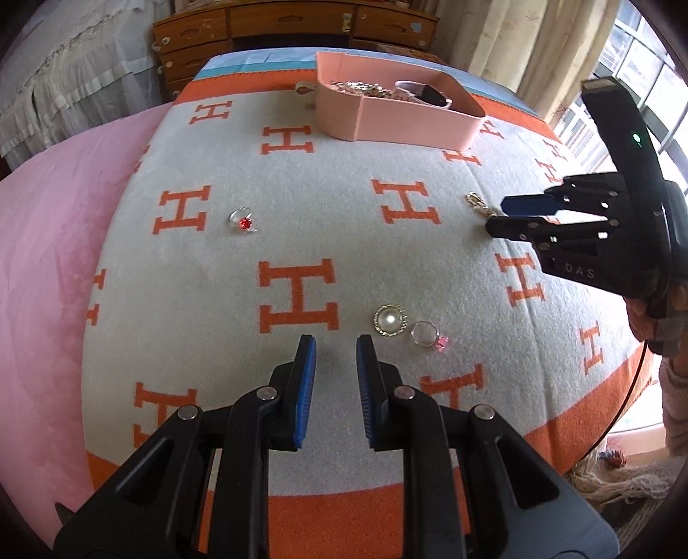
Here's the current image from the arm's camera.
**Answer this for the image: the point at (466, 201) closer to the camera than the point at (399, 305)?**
no

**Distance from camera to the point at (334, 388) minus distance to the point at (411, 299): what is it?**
-1.1 inches

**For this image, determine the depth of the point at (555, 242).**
4.8 inches

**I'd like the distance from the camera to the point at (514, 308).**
6.5 inches

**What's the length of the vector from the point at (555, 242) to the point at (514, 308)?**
2.5 inches

